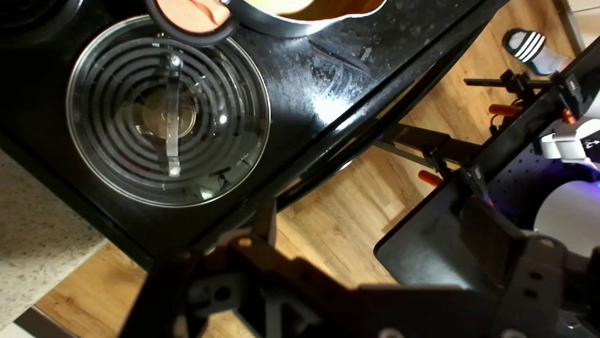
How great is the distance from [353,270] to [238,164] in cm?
134.0

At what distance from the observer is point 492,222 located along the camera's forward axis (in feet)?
0.440

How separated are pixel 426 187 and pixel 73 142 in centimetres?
151.1

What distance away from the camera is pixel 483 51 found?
1556mm

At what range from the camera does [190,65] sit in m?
0.423

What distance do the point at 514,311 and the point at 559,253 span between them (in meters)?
0.049

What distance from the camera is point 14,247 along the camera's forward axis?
1.581 feet

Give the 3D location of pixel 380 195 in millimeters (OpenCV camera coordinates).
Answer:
(360, 119, 1587)

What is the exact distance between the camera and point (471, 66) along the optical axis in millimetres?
1564

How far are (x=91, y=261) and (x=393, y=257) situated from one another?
122.1 centimetres

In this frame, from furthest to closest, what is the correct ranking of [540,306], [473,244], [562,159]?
1. [562,159]
2. [473,244]
3. [540,306]

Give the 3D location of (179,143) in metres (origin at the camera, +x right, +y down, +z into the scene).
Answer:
(-0.158, -0.034, 0.440)

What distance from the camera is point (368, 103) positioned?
488mm

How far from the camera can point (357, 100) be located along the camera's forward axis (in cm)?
48.7

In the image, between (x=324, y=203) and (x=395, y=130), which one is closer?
(x=395, y=130)

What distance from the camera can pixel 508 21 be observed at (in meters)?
1.546

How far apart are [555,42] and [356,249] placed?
4.447ft

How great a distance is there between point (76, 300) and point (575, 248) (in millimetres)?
1593

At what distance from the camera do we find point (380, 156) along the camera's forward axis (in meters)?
1.526

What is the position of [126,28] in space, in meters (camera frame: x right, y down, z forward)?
(-0.205, -0.165, 0.400)

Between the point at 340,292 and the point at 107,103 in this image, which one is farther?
the point at 107,103

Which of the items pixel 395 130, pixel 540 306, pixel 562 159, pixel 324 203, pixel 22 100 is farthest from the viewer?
pixel 324 203
